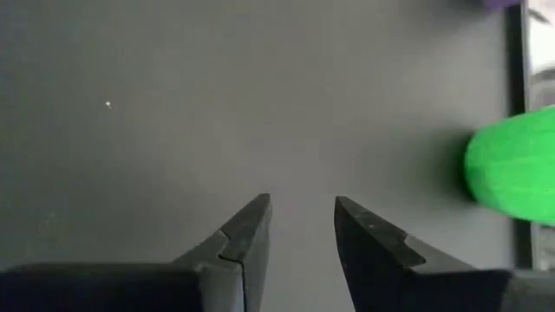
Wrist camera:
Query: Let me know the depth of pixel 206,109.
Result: 21.6 cm
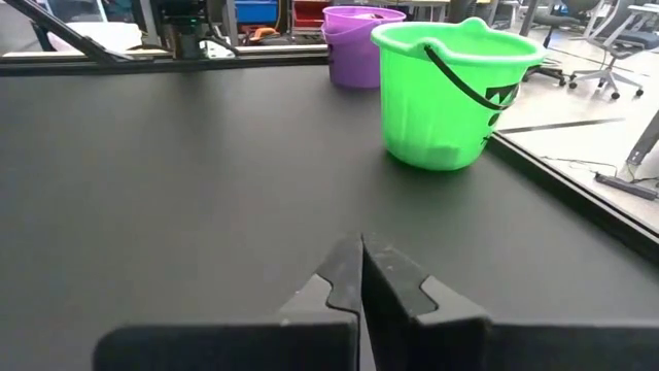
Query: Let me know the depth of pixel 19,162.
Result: 35.5 cm
